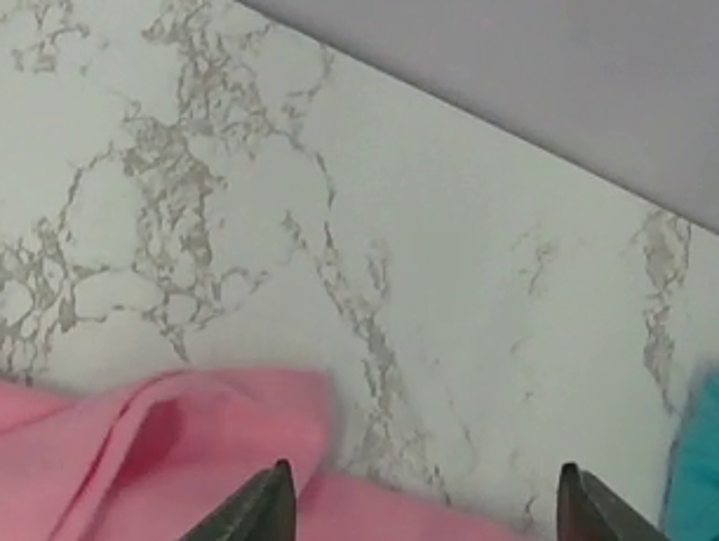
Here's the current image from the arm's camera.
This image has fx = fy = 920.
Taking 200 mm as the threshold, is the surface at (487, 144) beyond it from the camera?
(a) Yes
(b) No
a
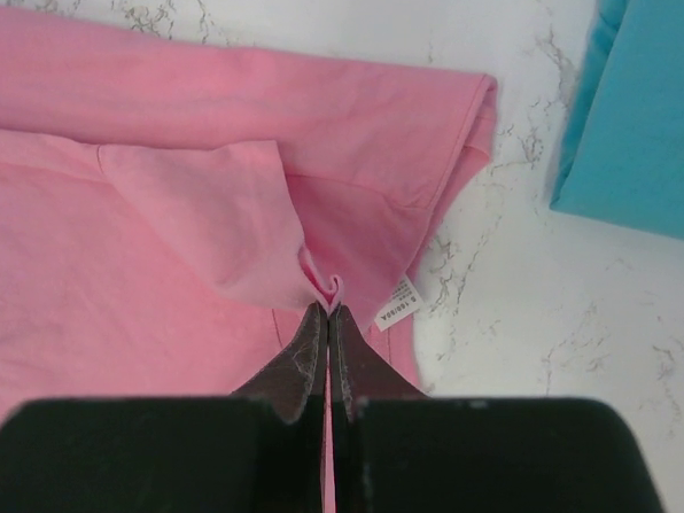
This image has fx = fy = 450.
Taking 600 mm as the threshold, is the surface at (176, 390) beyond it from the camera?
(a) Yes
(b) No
b
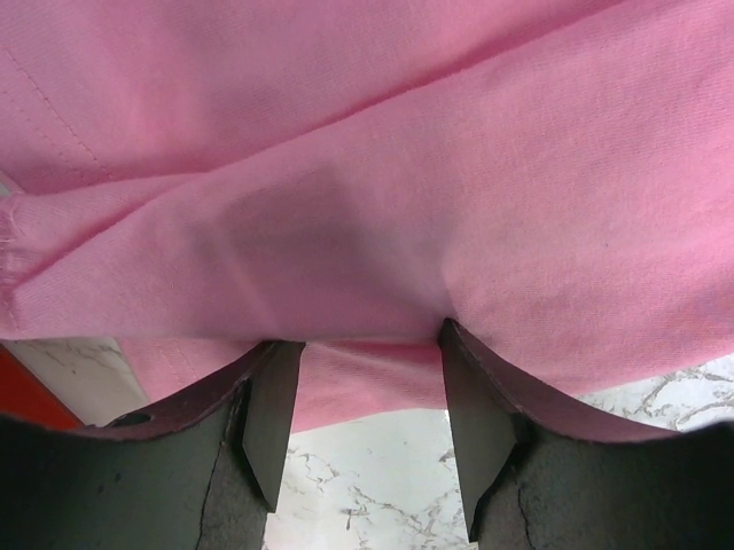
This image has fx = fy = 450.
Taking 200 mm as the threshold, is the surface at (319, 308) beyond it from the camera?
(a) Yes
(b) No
b
